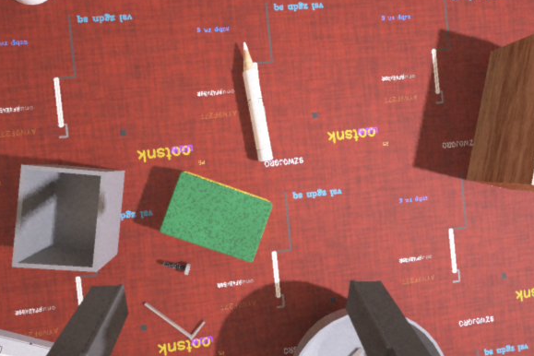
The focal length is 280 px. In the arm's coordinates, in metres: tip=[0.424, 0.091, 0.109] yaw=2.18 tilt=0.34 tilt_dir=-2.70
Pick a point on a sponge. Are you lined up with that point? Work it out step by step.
Sponge: at (216, 216)
Spot straight below the gripper: (228, 225)
Error right in the picture ≈ -0.013 m
Error up in the picture ≈ 0.009 m
Picture right, in the arm's axes = (cos(yaw), sin(yaw)) = (cos(2.18), sin(2.18)) = (-0.572, 0.820)
Picture up, in the arm's axes = (-sin(yaw), cos(yaw)) = (-0.820, -0.572)
Move = error right × picture right + error up × picture up = -0.013 × (-0.572, 0.820) + 0.009 × (-0.820, -0.572) = (0.000, -0.016) m
Goal = tip + move = (0.424, 0.091) + (0.000, -0.016) = (0.424, 0.075) m
Length of the move = √(0.000² + (-0.016)²) = 0.016 m
Lined up (within 0.02 m)? 0.016 < 0.02, so yes
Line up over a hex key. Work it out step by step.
Hex key: at (174, 325)
Spot straight below the gripper: (228, 225)
Error right in the picture ≈ -0.060 m
Error up in the picture ≈ -0.116 m
Picture right, in the arm's axes = (cos(yaw), sin(yaw)) = (cos(2.18), sin(2.18)) = (-0.572, 0.820)
Picture up, in the arm's axes = (-sin(yaw), cos(yaw)) = (-0.820, -0.572)
Move = error right × picture right + error up × picture up = -0.060 × (-0.572, 0.820) + (-0.116) × (-0.820, -0.572) = (0.129, 0.017) m
Goal = tip + move = (0.424, 0.091) + (0.129, 0.017) = (0.553, 0.108) m
Length of the move = √(0.129² + 0.017²) = 0.130 m
Lined up already (within 0.02 m)? 0.130 ≥ 0.02, so no
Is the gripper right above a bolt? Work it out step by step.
Bolt: at (178, 267)
Spot straight below the gripper: (228, 225)
Error right in the picture ≈ -0.056 m
Error up in the picture ≈ -0.050 m
Picture right, in the arm's axes = (cos(yaw), sin(yaw)) = (cos(2.18), sin(2.18)) = (-0.572, 0.820)
Picture up, in the arm's axes = (-sin(yaw), cos(yaw)) = (-0.820, -0.572)
Move = error right × picture right + error up × picture up = -0.056 × (-0.572, 0.820) + (-0.050) × (-0.820, -0.572) = (0.073, -0.017) m
Goal = tip + move = (0.424, 0.091) + (0.073, -0.017) = (0.497, 0.074) m
Length of the move = √(0.073² + (-0.017)²) = 0.075 m
Lined up (within 0.02 m)? 0.075 ≥ 0.02, so no
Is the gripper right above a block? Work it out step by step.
Block: at (508, 120)
Spot straight below the gripper: (228, 225)
Error right in the picture ≈ 0.306 m
Error up in the picture ≈ 0.107 m
Picture right, in the arm's axes = (cos(yaw), sin(yaw)) = (cos(2.18), sin(2.18)) = (-0.572, 0.820)
Picture up, in the arm's axes = (-sin(yaw), cos(yaw)) = (-0.820, -0.572)
Move = error right × picture right + error up × picture up = 0.306 × (-0.572, 0.820) + 0.107 × (-0.820, -0.572) = (-0.263, 0.190) m
Goal = tip + move = (0.424, 0.091) + (-0.263, 0.190) = (0.161, 0.281) m
Length of the move = √((-0.263)² + 0.190²) = 0.324 m
Lined up (within 0.02 m)? 0.324 ≥ 0.02, so no
